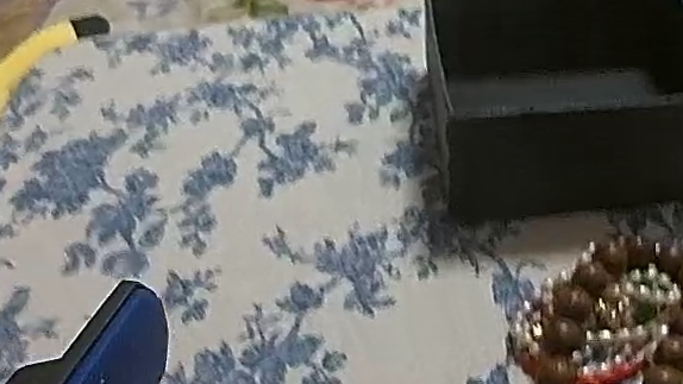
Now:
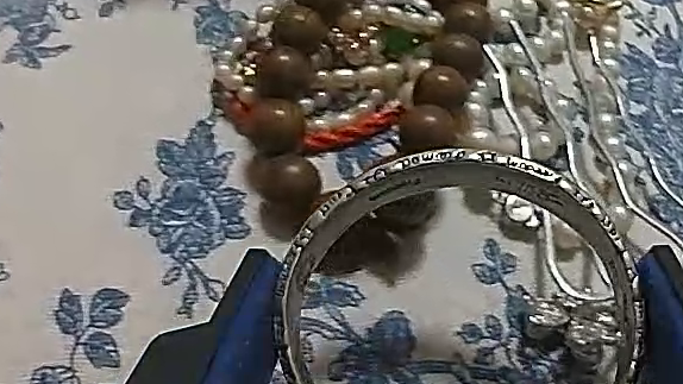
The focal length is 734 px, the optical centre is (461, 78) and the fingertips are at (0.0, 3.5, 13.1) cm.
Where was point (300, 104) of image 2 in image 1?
[572, 357]
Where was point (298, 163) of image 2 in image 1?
out of view
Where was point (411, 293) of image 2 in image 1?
out of view
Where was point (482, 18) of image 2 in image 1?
out of view
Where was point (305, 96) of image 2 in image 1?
[575, 350]
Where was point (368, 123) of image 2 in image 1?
[620, 371]
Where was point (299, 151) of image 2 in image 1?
out of view
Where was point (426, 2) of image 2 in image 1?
[668, 278]
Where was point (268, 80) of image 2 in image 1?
[551, 342]
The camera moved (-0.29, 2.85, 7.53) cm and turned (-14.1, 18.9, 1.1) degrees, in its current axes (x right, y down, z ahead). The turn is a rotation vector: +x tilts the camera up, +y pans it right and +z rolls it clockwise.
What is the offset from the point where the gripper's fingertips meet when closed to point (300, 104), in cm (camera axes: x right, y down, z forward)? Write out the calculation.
Match in image 1: (572, 357)
Lens distortion: too large to triangulate
Depth: about 18.0 cm
Right of the camera = (x - centre x) * depth / focal length = (300 - 461) * 18.0 / 734 = -3.9 cm
Down from the camera = (y - centre y) * depth / focal length = (104 - 78) * 18.0 / 734 = 0.6 cm
Offset = (right, down, depth) - fingertips = (-3.9, 0.6, 18.0) - (0.0, 3.5, 13.1) = (-3.9, -2.9, 4.9) cm
Between the fingers? no
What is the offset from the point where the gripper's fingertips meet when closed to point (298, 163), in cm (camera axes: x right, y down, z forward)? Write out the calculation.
Match in image 1: out of view, so can't triangulate
Depth: about 15.9 cm
Right of the camera = (x - centre x) * depth / focal length = (298 - 461) * 15.9 / 734 = -3.5 cm
Down from the camera = (y - centre y) * depth / focal length = (163 - 78) * 15.9 / 734 = 1.8 cm
Offset = (right, down, depth) - fingertips = (-3.5, 1.8, 15.9) - (0.0, 3.5, 13.1) = (-3.5, -1.7, 2.8) cm
Between the fingers? no
